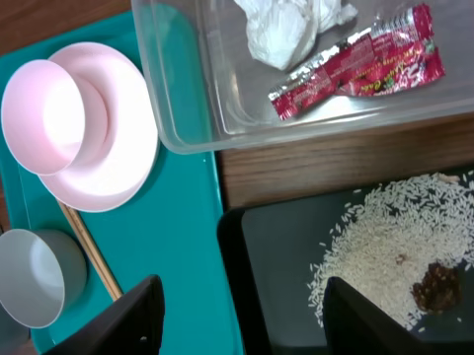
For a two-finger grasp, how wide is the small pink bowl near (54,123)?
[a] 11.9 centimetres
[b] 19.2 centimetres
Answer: [a]
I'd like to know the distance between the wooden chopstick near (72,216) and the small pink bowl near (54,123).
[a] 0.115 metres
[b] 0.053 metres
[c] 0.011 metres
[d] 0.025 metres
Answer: [a]
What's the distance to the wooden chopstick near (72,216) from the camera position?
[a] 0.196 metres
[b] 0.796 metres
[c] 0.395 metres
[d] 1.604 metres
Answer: [c]
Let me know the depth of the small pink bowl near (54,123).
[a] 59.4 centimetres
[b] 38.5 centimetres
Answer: [b]
